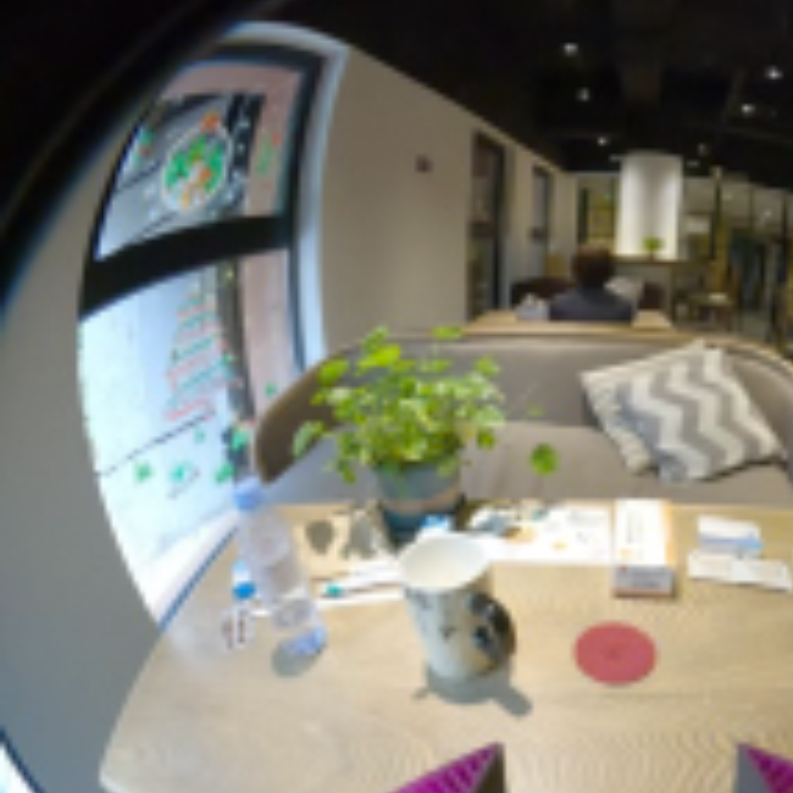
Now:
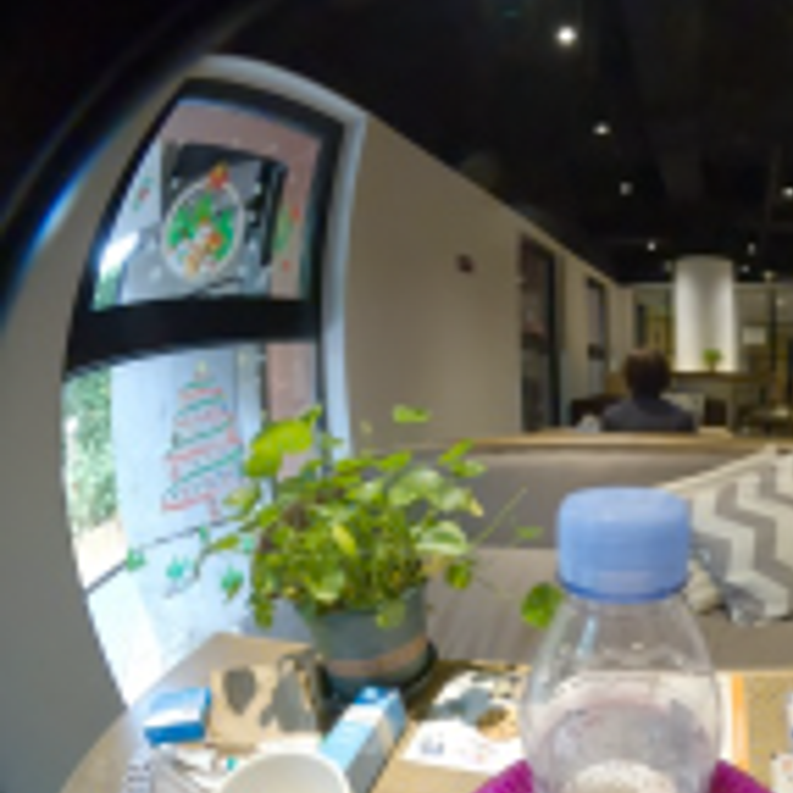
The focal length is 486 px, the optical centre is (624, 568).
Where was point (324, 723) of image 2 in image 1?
[394, 548]
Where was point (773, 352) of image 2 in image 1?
[714, 241]
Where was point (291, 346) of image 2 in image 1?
[268, 257]
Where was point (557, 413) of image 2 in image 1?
[497, 292]
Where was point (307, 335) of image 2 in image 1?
[282, 245]
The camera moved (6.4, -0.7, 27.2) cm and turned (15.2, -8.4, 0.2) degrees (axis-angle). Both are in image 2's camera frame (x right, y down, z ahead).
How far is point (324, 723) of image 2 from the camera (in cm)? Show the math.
Match in image 1: (394, 548)
Lens distortion: too large to triangulate
Estimated depth ~ 39.7 cm
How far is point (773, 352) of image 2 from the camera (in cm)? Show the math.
Match in image 1: (714, 241)
Lens distortion: too large to triangulate
Estimated depth ~ 539.3 cm
